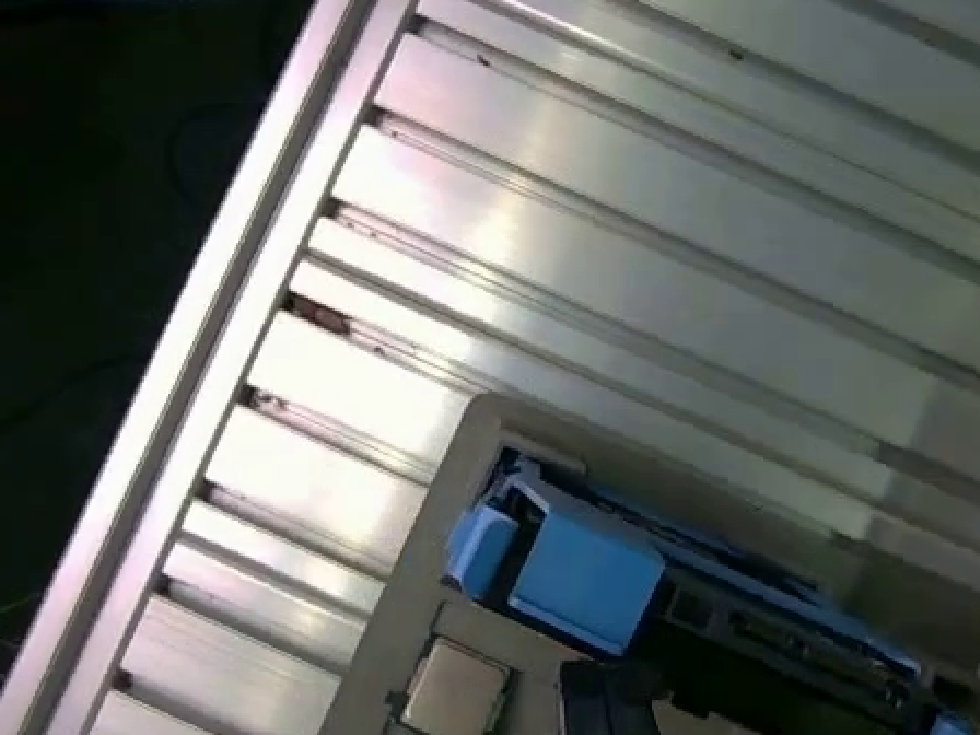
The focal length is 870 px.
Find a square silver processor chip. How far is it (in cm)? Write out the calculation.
Location: (458, 685)
Endpoints: (413, 677), (495, 713)
Size in the image = √((495 − 413)² + (713 − 677)²) = 90 px
True size ≈ 3.3 cm
Distance from the camera = focal length × true size ÷ size in the image = 870 × 3.3 ÷ 90 = 31.9 cm
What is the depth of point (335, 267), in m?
0.341
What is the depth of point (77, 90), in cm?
117.2
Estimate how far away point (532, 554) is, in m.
0.177
